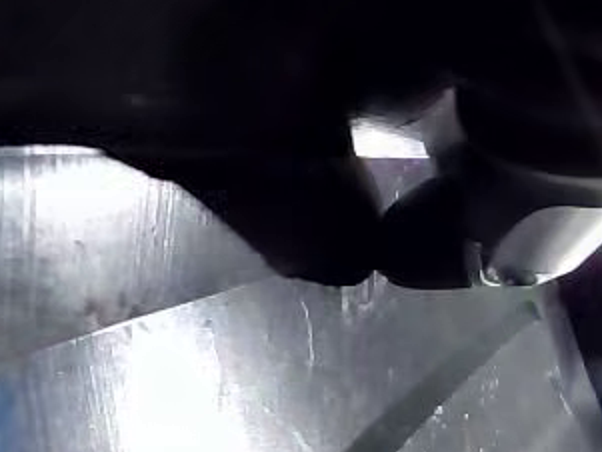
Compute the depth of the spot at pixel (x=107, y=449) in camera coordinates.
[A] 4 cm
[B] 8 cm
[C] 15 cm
[B] 8 cm
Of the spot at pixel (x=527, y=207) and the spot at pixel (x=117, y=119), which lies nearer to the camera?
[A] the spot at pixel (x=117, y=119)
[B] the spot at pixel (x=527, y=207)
[A] the spot at pixel (x=117, y=119)
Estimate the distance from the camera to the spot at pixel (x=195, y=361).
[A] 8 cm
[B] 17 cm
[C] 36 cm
[A] 8 cm
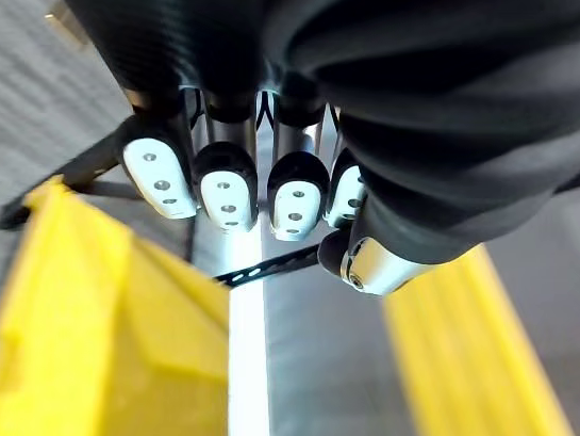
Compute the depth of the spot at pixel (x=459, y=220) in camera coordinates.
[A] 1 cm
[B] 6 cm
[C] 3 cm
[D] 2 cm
[B] 6 cm
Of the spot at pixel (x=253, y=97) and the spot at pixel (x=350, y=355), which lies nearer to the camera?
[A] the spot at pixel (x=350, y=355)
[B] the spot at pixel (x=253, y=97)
[B] the spot at pixel (x=253, y=97)
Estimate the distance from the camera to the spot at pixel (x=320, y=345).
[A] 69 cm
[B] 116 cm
[A] 69 cm
